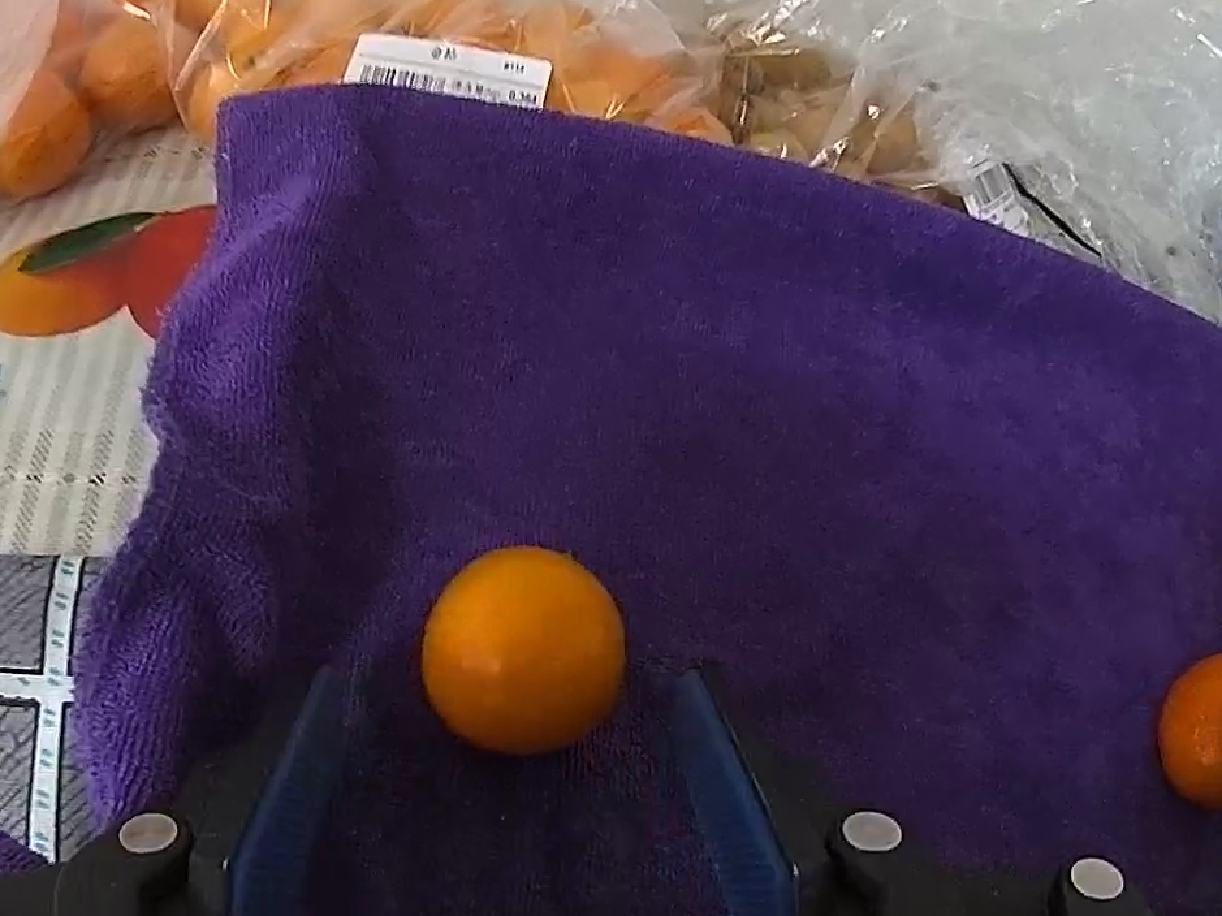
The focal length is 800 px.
teleop here, will the large orange at (525,636) fit between the pads at 2 centimetres open? Return a boolean.
=> False
Where along the depth axis is the large orange at (525,636), counting from the camera? Roughly is fine.
=> The range from the camera to the large orange at (525,636) is 12 centimetres.
how far away is the purple towel from the camera in this shot
Roughly is fine.
=> The distance from the camera to the purple towel is 18 centimetres.
What's the straight distance from the large orange at (525,636) over to the purple towel at (858,448)? Roughly is fine.
=> From the large orange at (525,636) to the purple towel at (858,448) it is 11 centimetres.
